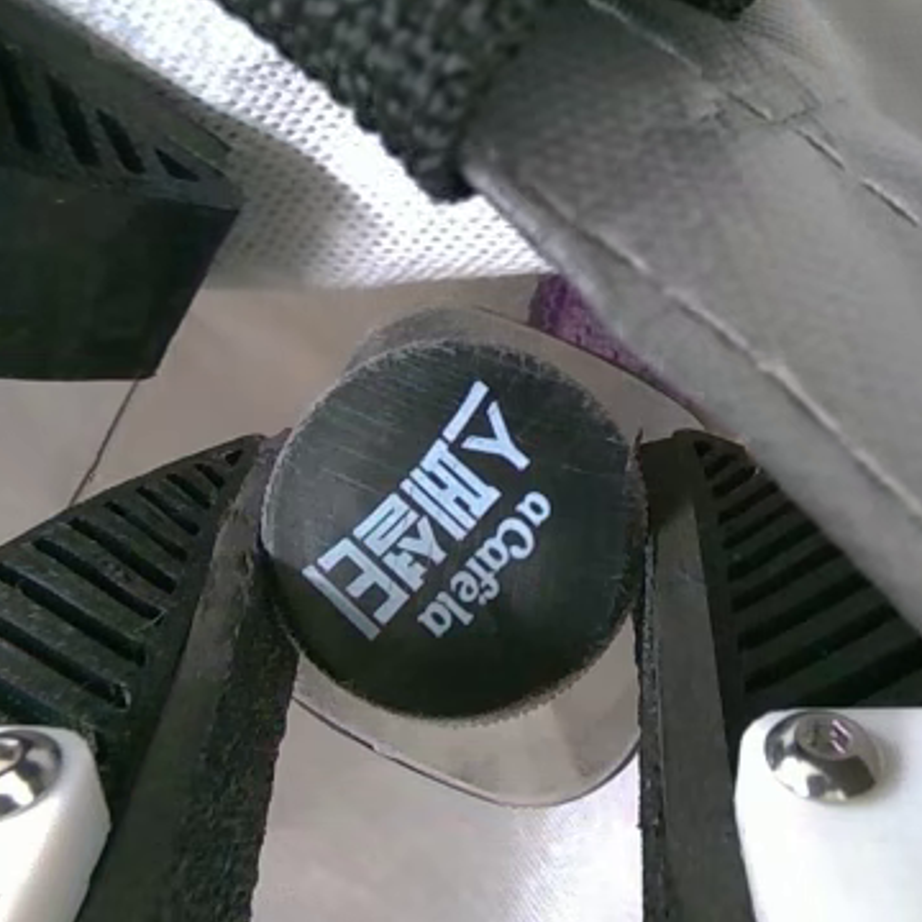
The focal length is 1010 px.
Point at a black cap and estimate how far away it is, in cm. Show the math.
Pixel: (452, 521)
Edge pixels: (265, 530), (644, 530)
Span in the image = 644 - 265 = 379 px
Actual span ≈ 3.7 cm
Distance from the camera = focal length × actual span / span in the image = 1010 × 3.7 / 379 = 9.9 cm
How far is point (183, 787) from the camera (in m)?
0.070
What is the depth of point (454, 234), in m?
0.096
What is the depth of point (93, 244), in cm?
8.1
